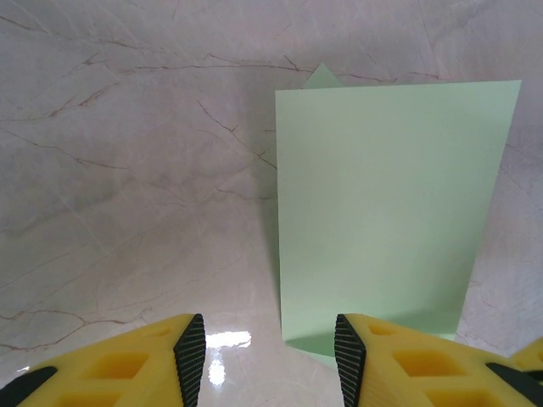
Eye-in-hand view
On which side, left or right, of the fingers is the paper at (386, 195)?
right
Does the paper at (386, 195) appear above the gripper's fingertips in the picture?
yes
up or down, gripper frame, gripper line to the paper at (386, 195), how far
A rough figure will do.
2 centimeters up
